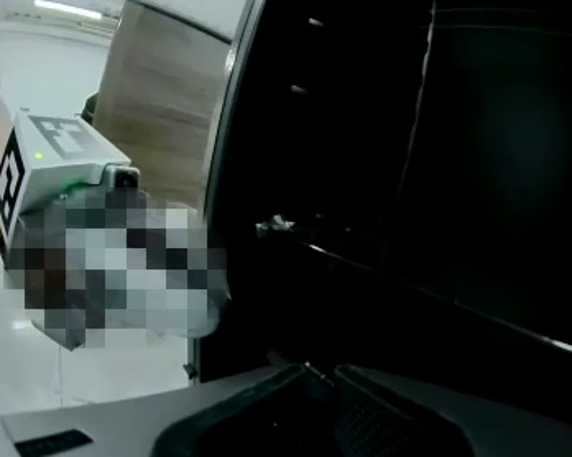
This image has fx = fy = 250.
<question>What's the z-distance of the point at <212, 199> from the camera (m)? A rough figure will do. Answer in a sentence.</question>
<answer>It's roughly 0.20 m from the lens.</answer>
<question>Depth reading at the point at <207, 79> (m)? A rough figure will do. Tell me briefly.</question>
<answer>0.74 m or so.</answer>
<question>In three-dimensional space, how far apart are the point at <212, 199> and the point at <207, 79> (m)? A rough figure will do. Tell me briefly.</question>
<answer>Estimated: 0.74 m.</answer>
